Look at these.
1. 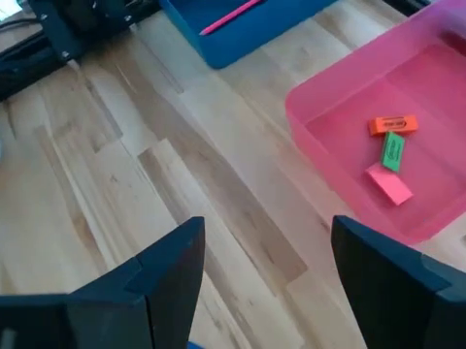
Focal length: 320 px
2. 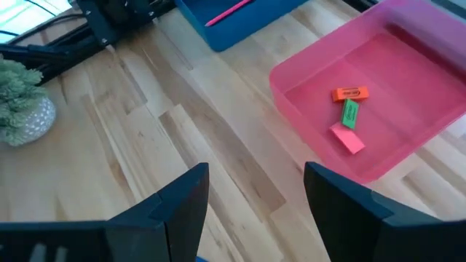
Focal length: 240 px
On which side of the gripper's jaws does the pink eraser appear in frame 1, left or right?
Right.

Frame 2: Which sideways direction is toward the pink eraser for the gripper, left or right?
Right.

